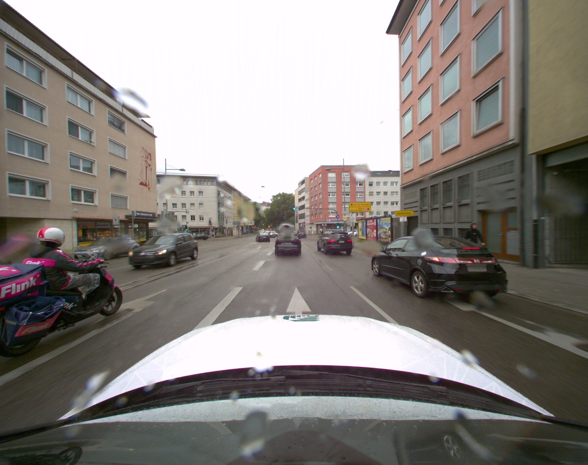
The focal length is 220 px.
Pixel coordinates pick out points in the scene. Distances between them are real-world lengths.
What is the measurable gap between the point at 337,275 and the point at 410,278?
9.19 feet

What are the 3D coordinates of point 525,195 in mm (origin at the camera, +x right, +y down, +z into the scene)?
(8658, -1336, 8389)

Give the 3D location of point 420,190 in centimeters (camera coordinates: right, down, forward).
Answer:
(868, -288, 1568)

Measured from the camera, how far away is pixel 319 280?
23.7 feet

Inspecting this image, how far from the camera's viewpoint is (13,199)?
48.1ft

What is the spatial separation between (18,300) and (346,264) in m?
9.96

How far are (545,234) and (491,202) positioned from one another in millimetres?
2467

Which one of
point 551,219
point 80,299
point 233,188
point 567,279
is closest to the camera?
point 80,299

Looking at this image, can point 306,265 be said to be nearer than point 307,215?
Yes

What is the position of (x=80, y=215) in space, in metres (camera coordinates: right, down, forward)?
(-19.13, -1.35, 19.33)

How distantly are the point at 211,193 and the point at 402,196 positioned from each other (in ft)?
158

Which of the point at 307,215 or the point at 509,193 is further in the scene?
the point at 307,215

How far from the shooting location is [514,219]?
9190 millimetres

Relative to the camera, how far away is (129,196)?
25.4 m

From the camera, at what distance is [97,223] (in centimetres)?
2447

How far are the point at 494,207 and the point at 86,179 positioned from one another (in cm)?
2998

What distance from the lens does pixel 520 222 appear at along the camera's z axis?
854cm

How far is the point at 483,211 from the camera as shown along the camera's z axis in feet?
34.9

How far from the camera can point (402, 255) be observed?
20.2 ft

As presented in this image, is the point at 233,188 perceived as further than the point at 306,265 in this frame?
Yes

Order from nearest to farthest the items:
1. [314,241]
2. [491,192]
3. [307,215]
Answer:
[491,192], [314,241], [307,215]

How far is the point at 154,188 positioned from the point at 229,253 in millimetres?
20847

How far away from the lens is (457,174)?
1195 cm
